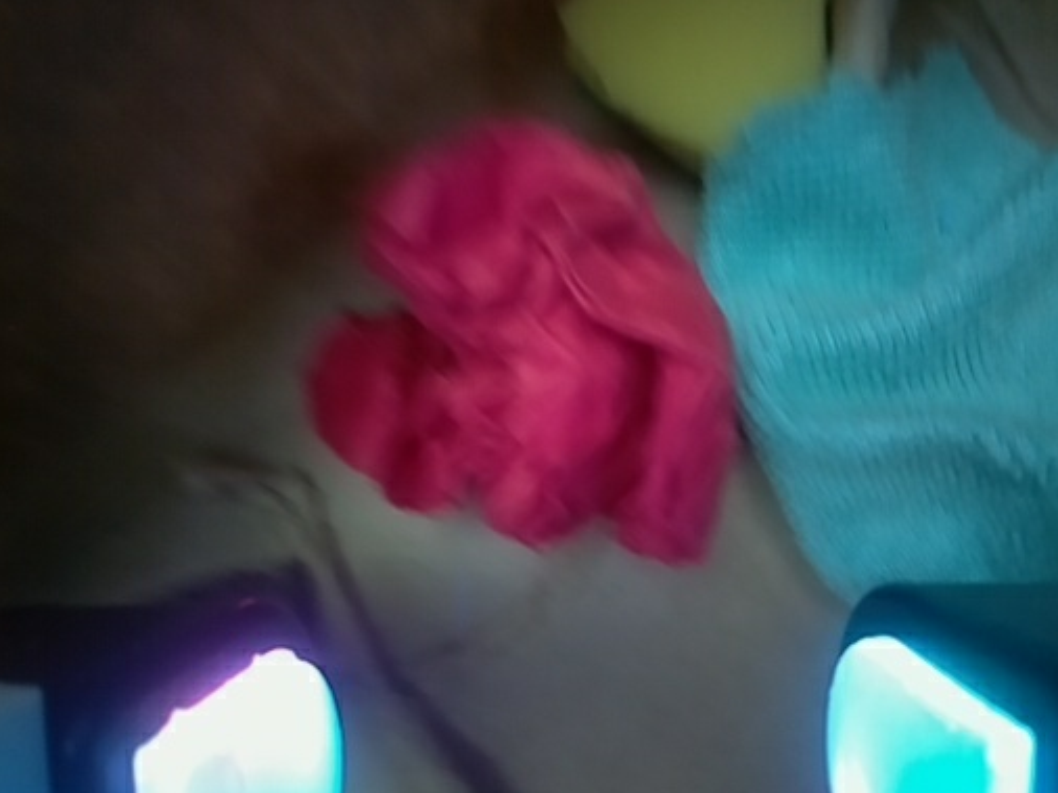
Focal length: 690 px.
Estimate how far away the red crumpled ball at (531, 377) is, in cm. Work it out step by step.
Actual size ≈ 5.2 cm
Endpoints: (489, 523), (598, 149)
Size in pixels = sqrt((598 - 489)^2 + (523 - 149)^2) = 390 px
Distance from the camera = focal length * actual size / size in pixels = 690 * 5.2 / 390 = 9.2 cm
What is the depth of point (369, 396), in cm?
11.0
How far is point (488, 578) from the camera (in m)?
0.13
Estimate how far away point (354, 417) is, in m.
0.11
